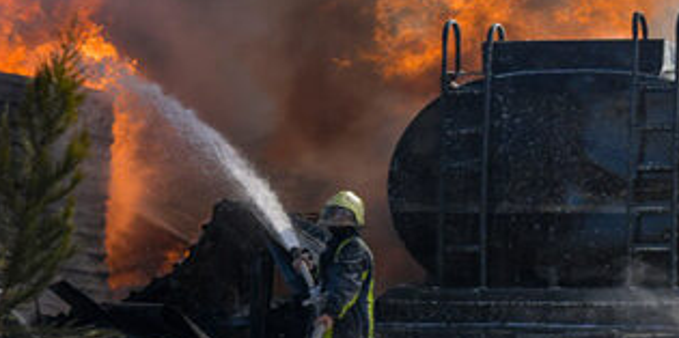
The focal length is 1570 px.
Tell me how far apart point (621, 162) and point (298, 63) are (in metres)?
8.75

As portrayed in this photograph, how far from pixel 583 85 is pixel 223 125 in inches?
342

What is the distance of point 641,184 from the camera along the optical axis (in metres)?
10.2

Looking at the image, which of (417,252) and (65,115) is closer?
(65,115)

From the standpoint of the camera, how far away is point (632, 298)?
10062 millimetres

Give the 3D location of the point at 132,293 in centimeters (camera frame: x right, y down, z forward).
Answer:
(-163, 99, 1233)

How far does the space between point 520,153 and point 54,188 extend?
649 centimetres

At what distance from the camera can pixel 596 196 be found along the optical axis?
10.3 metres

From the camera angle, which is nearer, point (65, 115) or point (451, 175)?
point (65, 115)

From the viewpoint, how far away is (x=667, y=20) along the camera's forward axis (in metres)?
17.5

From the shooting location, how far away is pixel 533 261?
10.5 metres

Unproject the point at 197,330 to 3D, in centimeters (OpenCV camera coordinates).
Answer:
(-103, 117, 1131)

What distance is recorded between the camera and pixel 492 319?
10.2 metres

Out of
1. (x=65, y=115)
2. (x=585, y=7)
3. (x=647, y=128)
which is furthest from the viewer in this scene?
(x=585, y=7)

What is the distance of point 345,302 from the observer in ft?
32.2

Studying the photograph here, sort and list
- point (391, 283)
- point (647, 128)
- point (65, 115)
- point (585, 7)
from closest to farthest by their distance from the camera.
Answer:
point (65, 115), point (647, 128), point (391, 283), point (585, 7)

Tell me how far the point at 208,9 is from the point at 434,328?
31.8 feet

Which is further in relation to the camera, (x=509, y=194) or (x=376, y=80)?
(x=376, y=80)

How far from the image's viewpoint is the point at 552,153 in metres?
10.4

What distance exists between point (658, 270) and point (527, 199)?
95 cm

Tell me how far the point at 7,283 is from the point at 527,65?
6887mm

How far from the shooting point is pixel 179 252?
17077 millimetres

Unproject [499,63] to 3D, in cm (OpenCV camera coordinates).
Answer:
(109, -72, 1082)
